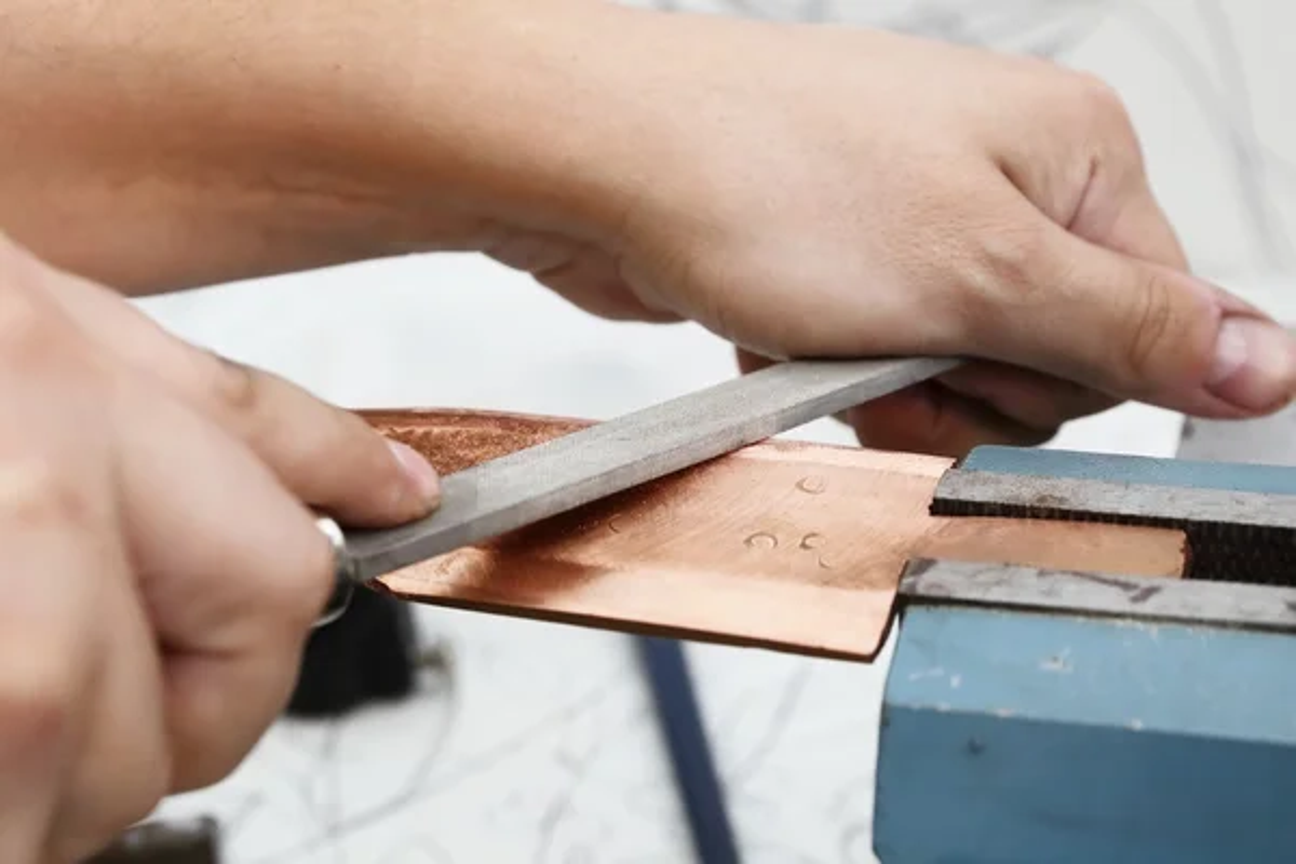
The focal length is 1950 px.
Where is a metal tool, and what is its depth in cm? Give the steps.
Pixel: (618, 459)
Edge pixels: (338, 558), (951, 359)
Size in the image = √((951 - 338)² + (558 - 359)²) = 644 px
True size ≈ 15.5 cm
Distance from the camera = focal length × true size / size in the image = 1950 × 15.5 / 644 = 46.9 cm
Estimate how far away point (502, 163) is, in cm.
59.9
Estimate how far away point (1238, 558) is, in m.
0.45
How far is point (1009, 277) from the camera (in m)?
0.57
